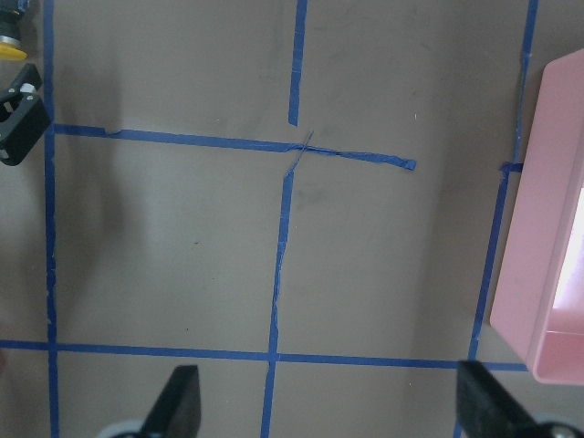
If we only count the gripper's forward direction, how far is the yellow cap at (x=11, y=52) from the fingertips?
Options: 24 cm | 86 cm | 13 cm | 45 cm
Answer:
24 cm
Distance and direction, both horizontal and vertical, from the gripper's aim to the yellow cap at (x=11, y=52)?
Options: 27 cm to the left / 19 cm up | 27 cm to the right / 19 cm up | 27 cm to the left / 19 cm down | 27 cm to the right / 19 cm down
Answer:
27 cm to the left / 19 cm up
